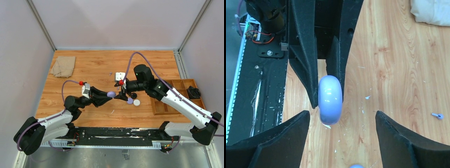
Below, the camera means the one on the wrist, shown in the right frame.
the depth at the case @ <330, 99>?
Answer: Approx. 13.6 cm
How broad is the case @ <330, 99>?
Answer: Approx. 2.3 cm
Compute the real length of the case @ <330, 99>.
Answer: Approx. 4.8 cm
